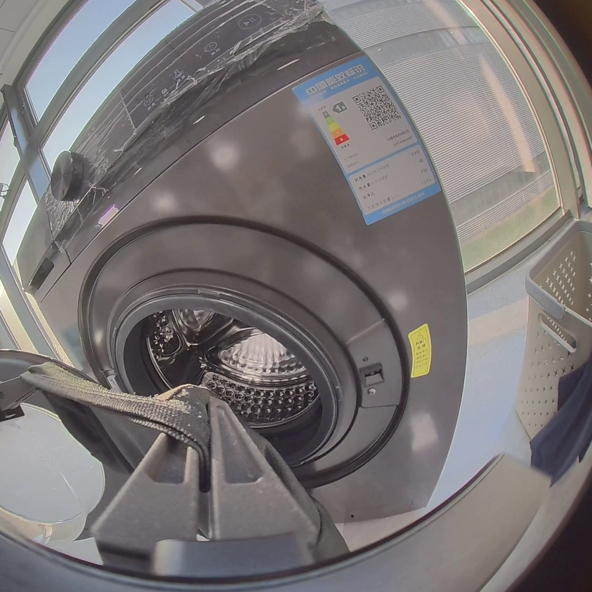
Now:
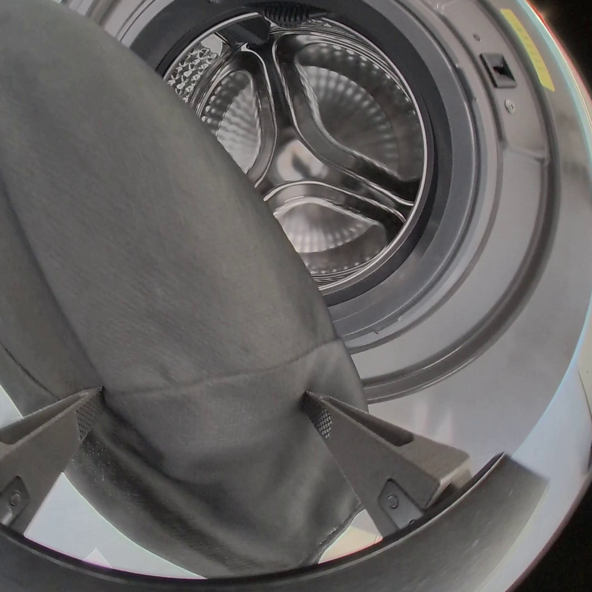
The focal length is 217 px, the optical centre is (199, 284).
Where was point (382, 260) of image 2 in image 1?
[302, 418]
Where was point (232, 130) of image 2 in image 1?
hidden
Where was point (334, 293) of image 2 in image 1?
[276, 431]
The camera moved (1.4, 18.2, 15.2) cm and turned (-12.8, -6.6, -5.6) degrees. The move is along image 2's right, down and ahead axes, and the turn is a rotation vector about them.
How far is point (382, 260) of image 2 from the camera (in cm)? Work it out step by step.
Match in image 1: (302, 418)
Lens distortion: too large to triangulate
Depth ~ 15.8 cm
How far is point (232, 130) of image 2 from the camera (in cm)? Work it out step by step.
Match in image 1: hidden, so can't triangulate
Depth ~ 38.4 cm
